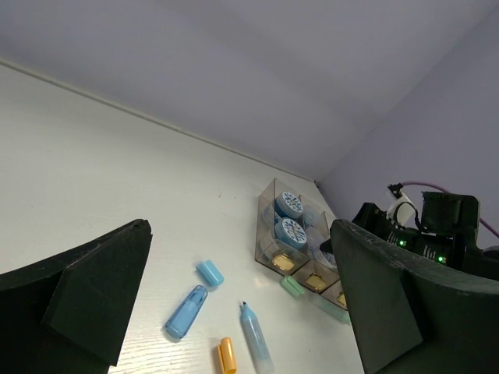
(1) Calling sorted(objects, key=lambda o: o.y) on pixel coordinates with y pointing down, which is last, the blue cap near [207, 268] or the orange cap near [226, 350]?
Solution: the orange cap
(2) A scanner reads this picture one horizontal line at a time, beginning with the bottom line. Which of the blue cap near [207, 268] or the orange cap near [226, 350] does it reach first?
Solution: the orange cap
